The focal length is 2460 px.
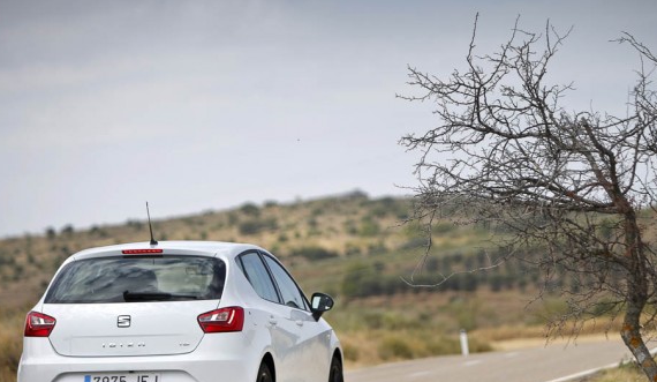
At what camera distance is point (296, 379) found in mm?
22978

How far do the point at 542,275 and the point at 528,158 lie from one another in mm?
3357

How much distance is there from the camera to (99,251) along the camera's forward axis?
2150cm

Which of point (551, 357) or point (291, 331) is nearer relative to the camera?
point (291, 331)

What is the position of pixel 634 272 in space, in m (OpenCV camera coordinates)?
(2.27, 0.61, 18.24)

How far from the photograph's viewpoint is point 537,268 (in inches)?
733

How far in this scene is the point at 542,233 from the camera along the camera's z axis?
1805cm

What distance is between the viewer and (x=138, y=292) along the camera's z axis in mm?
20722

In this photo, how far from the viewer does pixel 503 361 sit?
56.4 metres

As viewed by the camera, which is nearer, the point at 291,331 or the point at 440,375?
the point at 291,331

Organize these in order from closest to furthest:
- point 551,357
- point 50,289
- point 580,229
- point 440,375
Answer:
point 580,229 < point 50,289 < point 440,375 < point 551,357

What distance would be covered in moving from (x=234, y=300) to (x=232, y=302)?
0.08 m

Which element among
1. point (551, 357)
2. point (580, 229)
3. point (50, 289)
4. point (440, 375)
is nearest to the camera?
point (580, 229)

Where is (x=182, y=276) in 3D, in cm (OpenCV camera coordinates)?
(-125, 73, 2117)

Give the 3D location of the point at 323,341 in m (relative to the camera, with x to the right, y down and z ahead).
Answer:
(-0.05, 1.53, 25.16)

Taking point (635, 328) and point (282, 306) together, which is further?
point (282, 306)

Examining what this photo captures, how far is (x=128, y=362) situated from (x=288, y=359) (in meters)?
2.82

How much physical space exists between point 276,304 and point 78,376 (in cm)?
317

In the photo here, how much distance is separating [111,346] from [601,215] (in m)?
4.31

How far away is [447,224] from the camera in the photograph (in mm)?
19251

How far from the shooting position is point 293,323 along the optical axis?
23.3 m

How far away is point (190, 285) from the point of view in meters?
20.9

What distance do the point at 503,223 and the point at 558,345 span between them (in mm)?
57987
